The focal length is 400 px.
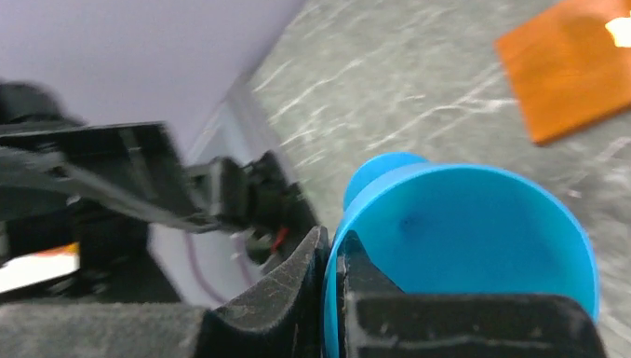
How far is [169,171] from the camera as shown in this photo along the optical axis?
247 mm

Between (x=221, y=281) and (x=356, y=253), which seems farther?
(x=221, y=281)

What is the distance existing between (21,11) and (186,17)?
205 mm

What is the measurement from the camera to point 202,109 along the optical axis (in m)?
0.783

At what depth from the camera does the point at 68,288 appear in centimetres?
27.7

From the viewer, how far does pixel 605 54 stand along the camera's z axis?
1.056 ft

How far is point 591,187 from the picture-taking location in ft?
1.071

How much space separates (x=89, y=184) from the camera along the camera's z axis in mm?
218

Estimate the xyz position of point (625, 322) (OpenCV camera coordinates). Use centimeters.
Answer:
(24.3, 11.2, 29.1)

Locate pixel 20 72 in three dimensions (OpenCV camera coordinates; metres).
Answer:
(-0.422, -0.153, 0.617)

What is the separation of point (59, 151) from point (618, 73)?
1.313 ft

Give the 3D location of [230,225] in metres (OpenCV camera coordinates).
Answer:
(-0.102, 0.056, 0.501)

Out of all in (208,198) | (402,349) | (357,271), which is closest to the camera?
(402,349)

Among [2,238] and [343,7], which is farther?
[343,7]

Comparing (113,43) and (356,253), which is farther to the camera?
(113,43)

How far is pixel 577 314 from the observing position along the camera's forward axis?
32 millimetres

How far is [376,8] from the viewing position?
554 millimetres

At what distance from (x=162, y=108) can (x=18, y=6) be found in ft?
0.791

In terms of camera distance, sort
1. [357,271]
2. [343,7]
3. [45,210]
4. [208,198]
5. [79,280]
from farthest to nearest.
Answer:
1. [343,7]
2. [208,198]
3. [79,280]
4. [45,210]
5. [357,271]

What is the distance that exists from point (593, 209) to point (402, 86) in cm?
25.7

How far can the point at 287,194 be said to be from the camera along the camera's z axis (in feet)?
1.935

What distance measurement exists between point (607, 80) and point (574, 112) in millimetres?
35

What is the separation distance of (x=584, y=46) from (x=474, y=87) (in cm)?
11.2
